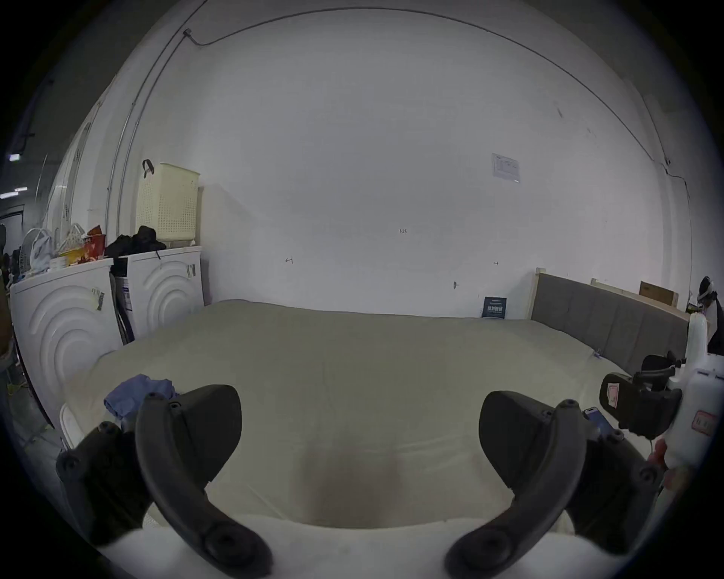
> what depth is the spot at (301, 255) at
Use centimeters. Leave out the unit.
118
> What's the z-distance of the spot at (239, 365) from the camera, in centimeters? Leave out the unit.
55
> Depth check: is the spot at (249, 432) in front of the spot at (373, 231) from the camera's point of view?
Yes
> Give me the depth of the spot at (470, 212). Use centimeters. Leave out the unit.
110
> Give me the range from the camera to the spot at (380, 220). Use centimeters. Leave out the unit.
113
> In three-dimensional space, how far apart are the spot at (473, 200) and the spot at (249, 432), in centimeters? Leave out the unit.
141
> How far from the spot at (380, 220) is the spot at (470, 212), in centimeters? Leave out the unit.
53
